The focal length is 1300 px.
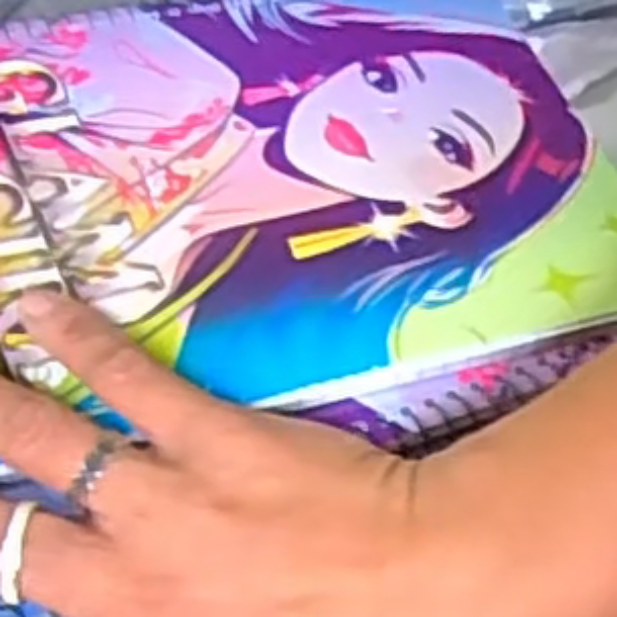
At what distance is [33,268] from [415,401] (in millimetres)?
102

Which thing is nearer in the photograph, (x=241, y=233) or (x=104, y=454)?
(x=104, y=454)

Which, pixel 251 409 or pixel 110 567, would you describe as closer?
pixel 110 567

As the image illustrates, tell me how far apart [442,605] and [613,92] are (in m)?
0.33

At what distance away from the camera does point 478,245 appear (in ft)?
1.12

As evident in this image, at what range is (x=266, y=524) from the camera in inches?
10.89

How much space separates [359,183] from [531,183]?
4.7 centimetres

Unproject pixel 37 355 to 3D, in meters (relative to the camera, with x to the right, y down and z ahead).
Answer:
(-0.065, 0.011, 0.313)

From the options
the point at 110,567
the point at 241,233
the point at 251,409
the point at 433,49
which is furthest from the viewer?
the point at 433,49

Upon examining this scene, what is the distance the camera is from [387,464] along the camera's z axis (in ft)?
0.95

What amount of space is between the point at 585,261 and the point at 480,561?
10.1cm

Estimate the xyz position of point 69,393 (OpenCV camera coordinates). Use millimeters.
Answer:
(-57, 20, 308)

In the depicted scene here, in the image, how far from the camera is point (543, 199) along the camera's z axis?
35.3 cm

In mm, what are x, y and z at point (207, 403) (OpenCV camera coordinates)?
(-23, 21, 292)

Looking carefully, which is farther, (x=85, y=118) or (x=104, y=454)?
(x=85, y=118)

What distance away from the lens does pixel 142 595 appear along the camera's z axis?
0.903 ft

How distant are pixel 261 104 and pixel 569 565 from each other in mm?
164

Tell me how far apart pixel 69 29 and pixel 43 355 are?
11.6cm

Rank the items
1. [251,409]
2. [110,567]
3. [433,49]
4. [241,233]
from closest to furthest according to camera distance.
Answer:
1. [110,567]
2. [251,409]
3. [241,233]
4. [433,49]

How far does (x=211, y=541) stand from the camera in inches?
10.84

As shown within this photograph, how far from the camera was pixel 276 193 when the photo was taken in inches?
13.77

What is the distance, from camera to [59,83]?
367mm

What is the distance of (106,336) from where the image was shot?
30.2 cm
